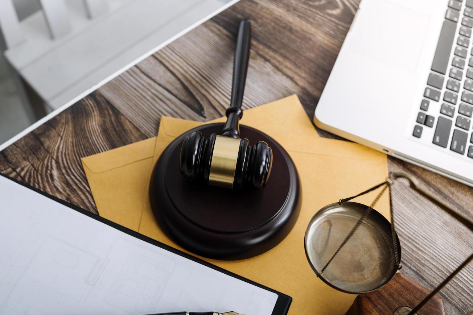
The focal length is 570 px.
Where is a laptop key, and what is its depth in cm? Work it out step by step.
Position in the image: (444, 47)
Opposite edges: (438, 72), (449, 21)
Apparent span = sqrt((449 - 438)^2 + (72 - 21)^2) = 52 px
True span: about 5.7 cm
Depth = focal length * true span / apparent span = 570 * 5.7 / 52 = 62.5 cm
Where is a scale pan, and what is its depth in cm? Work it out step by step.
Position in the image: (356, 252)
Opposite edges: (313, 217), (390, 279)
Apparent span = sqrt((390 - 313)^2 + (279 - 217)^2) = 99 px
True span: about 7.6 cm
Depth = focal length * true span / apparent span = 570 * 7.6 / 99 = 43.8 cm
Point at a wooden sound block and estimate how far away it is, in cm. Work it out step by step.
Position in the image: (225, 206)
Opposite edges: (151, 200), (299, 207)
Apparent span = sqrt((299 - 151)^2 + (207 - 200)^2) = 148 px
True span: about 13.1 cm
Depth = focal length * true span / apparent span = 570 * 13.1 / 148 = 50.5 cm
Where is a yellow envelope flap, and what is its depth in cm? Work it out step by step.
Position in the image: (280, 137)
Opposite edges: (160, 125), (382, 154)
Apparent span = sqrt((382 - 160)^2 + (154 - 125)^2) = 224 px
True span: about 22.9 cm
Depth = focal length * true span / apparent span = 570 * 22.9 / 224 = 58.3 cm
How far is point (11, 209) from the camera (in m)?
0.502
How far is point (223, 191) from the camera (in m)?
0.507
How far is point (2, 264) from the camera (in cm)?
48.2
